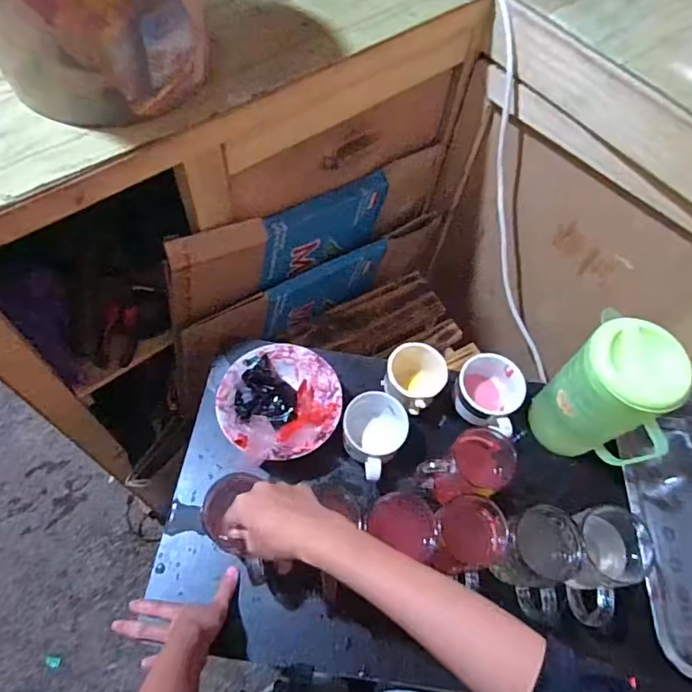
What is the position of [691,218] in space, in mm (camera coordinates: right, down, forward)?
(459, -169, 680)

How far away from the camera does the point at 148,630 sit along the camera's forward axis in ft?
1.852

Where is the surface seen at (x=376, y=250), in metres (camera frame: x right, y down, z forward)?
(0.054, -0.169, 0.904)

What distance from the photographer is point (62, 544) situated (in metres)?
1.257

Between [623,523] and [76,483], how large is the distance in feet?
4.076

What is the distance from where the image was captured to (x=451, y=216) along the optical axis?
100.1cm

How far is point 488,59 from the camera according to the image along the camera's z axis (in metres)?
0.774

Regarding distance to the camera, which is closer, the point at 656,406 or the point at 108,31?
the point at 108,31

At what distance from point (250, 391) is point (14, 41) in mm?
422

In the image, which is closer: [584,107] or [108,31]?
[108,31]

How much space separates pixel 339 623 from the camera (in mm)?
597

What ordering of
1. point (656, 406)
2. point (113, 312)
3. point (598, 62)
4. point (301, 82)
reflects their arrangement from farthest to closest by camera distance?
point (113, 312) > point (598, 62) > point (301, 82) > point (656, 406)

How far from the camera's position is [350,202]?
0.813 m

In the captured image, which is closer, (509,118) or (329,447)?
(329,447)

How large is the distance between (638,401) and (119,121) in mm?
608

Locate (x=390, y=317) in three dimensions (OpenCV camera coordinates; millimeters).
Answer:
(79, -52, 914)

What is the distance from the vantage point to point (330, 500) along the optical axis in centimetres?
64.7

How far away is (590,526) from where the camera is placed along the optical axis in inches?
24.11

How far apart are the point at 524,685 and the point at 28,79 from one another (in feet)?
2.083

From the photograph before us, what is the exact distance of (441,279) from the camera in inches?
42.40

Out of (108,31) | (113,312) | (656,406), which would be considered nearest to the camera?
(108,31)

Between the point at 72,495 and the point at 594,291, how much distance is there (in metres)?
1.281

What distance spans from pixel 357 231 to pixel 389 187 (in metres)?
0.091
